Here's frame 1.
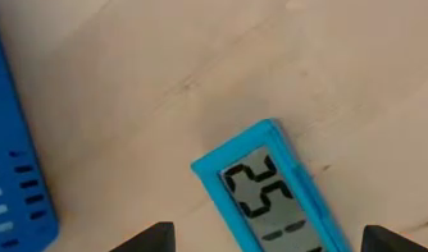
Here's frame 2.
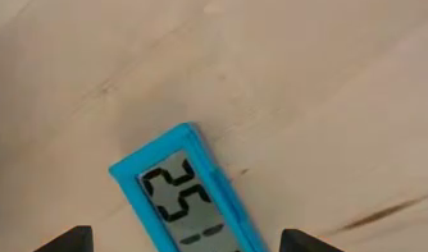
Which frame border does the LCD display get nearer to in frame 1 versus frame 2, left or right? right
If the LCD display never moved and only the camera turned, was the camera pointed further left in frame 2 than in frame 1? no
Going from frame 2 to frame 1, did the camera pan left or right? left
